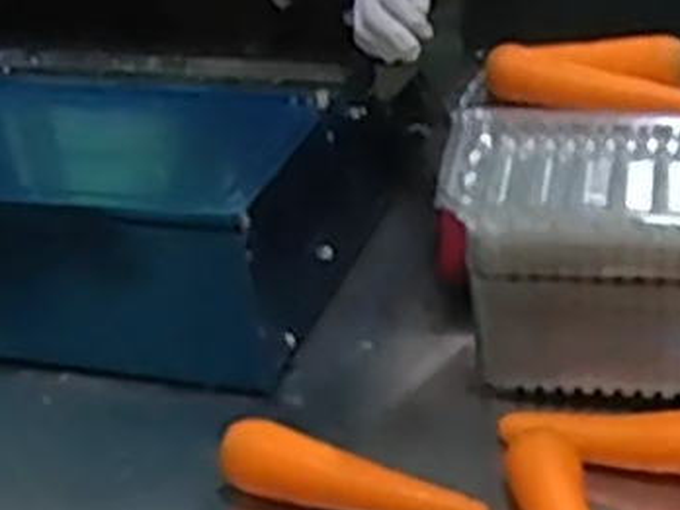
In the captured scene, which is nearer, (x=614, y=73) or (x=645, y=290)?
(x=645, y=290)

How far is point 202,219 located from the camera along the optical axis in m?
0.934

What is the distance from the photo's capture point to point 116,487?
0.901m

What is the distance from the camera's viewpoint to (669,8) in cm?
130.4

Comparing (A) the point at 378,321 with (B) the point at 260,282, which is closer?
(B) the point at 260,282

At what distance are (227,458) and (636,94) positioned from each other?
1.633 feet

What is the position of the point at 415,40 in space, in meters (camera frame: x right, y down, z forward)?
(0.066, -0.189, 1.114)

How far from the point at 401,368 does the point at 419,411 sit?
5.2 cm

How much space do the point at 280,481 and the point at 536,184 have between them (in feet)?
0.919

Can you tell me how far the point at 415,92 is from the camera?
1377 millimetres

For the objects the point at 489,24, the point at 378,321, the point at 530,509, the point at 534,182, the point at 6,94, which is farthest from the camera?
the point at 489,24

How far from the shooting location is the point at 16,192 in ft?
3.492

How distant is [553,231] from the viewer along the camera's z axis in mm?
870

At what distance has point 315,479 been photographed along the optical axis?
2.852ft

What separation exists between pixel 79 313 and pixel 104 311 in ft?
0.080

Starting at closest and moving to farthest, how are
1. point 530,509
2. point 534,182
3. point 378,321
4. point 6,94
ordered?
1. point 530,509
2. point 534,182
3. point 378,321
4. point 6,94

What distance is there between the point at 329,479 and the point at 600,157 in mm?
302

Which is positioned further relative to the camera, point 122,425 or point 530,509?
point 122,425

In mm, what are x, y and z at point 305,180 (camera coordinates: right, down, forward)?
(-27, -59, 1021)

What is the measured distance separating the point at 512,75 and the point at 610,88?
8.8 centimetres

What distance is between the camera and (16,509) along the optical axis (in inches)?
35.82

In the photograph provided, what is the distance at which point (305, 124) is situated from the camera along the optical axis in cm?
102.7

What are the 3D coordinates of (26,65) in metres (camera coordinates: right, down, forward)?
(-0.292, -0.177, 1.208)
